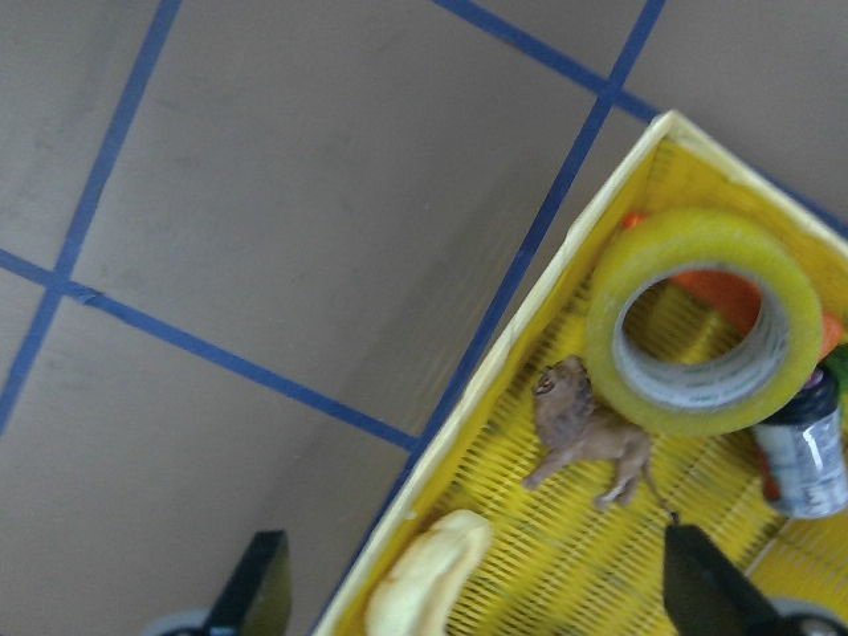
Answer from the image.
**Should the hand be moved left or right to match up with the tape seen at x=725, y=394?
A. left
B. right**
B. right

**how far ahead of the gripper tips is the tape seen at x=725, y=394 along its axis
A. 16.1cm
B. 10.6cm**
A. 16.1cm

